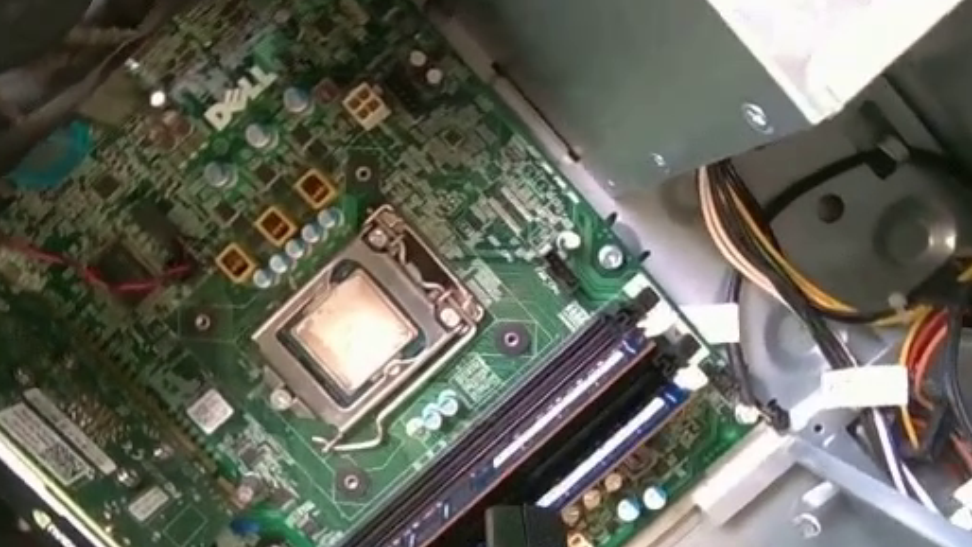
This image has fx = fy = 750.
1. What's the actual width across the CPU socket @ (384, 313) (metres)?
0.066
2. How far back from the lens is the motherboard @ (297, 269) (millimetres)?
254
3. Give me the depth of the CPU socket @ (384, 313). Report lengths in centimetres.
25.1
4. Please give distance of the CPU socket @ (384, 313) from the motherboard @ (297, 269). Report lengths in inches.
1.3
